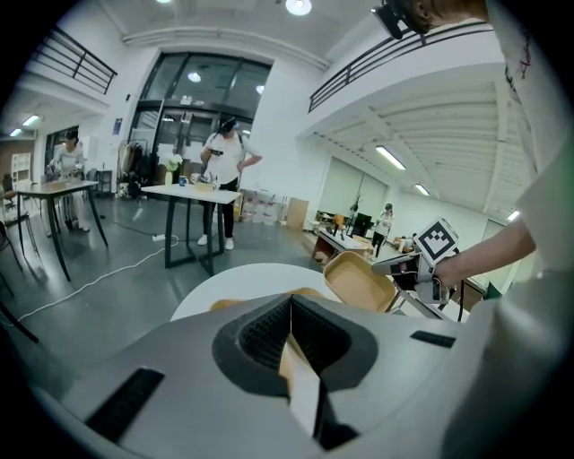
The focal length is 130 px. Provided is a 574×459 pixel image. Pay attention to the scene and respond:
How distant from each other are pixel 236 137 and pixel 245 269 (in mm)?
1585

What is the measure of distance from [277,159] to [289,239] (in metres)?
2.108

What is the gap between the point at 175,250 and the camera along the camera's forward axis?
1274 mm

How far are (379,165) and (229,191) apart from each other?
16.296 ft

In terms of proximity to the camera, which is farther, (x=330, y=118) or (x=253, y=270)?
(x=330, y=118)

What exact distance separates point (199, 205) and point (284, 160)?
2541mm

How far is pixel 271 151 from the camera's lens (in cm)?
312.3

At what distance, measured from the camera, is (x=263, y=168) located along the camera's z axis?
10.492 ft

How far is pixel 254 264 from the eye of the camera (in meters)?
0.410

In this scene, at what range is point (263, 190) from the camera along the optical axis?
313.8 cm

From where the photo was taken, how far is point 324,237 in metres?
1.854

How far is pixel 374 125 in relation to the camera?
1797mm

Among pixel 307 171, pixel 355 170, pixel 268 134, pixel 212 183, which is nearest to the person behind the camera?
pixel 212 183

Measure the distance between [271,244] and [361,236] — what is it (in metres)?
4.213

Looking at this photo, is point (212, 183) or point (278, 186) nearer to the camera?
point (212, 183)

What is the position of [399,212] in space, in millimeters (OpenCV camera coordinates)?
(5250, -679, 5374)

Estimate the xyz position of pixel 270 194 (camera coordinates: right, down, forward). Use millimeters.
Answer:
(-442, -792, 3159)

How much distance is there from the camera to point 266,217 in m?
3.135

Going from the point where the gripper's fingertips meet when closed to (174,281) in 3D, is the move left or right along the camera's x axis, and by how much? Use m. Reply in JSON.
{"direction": "left", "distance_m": 0.988}

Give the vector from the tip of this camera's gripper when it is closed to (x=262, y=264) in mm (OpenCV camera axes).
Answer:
(-95, 67, 317)

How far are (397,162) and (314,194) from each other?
2383 mm

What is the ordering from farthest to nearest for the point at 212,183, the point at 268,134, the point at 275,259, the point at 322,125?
the point at 268,134 → the point at 322,125 → the point at 275,259 → the point at 212,183

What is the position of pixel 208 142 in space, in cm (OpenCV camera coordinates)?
(-92.2, -96.9, 127.3)

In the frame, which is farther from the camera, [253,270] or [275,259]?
[275,259]

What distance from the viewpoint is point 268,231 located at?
2.770m

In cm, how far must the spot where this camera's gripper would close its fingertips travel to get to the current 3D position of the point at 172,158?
130.9

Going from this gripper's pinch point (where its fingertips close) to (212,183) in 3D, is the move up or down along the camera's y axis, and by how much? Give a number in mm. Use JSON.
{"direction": "up", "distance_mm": 475}
